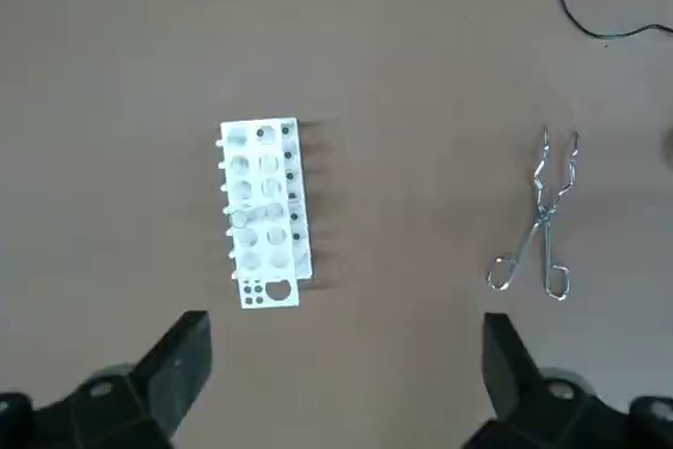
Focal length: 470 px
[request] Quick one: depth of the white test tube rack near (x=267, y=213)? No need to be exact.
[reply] 54 centimetres.
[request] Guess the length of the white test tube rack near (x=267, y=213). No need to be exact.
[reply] 22 centimetres.
